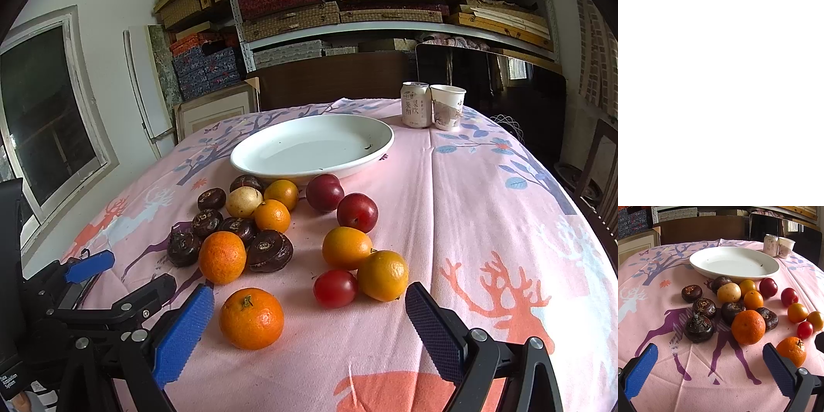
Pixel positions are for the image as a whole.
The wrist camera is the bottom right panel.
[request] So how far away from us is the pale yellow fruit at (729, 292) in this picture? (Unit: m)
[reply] 0.213 m
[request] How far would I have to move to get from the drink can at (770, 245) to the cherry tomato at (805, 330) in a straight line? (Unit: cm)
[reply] 39.8 cm
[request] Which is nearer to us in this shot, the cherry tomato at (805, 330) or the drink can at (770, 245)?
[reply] the cherry tomato
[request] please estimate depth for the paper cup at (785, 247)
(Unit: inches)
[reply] 16.8 in
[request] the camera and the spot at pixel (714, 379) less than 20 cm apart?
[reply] yes
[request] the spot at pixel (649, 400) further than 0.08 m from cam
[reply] yes
